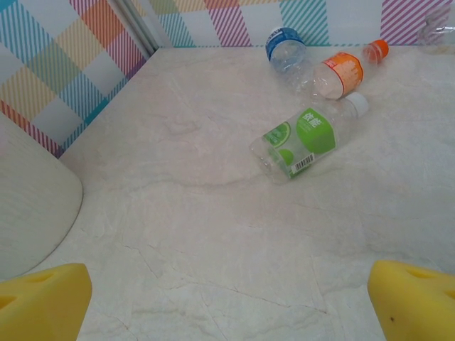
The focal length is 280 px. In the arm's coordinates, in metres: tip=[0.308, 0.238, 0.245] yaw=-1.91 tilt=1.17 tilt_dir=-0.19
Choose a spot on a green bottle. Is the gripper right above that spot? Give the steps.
Green bottle: at (302, 142)
Spot straight below the gripper: below the picture
Error right in the picture ≈ 0.038 m
Error up in the picture ≈ 0.212 m
Picture right, in the arm's axes = (cos(yaw), sin(yaw)) = (cos(-1.91), sin(-1.91)) = (-0.333, -0.943)
Picture up, in the arm's axes = (-sin(yaw), cos(yaw)) = (0.943, -0.333)
Move = error right × picture right + error up × picture up = 0.038 × (-0.333, -0.943) + 0.212 × (0.943, -0.333) = (0.187, -0.106) m
New position = tip + move = (0.308, 0.238) + (0.187, -0.106) = (0.495, 0.132) m
Length of the move = √(0.187² + (-0.106)²) = 0.215 m
Lined up (within 0.02 m)? 0.215 ≥ 0.02, so no
